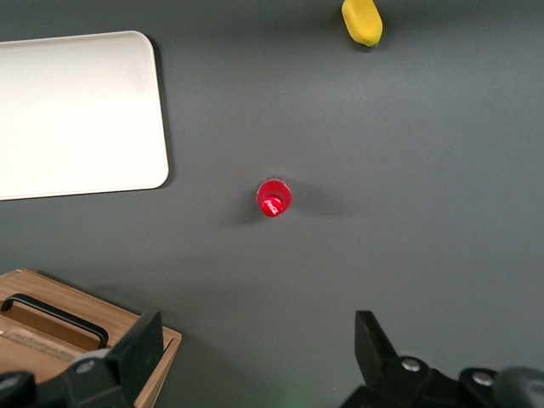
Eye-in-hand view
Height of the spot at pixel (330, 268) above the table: 0.0 cm
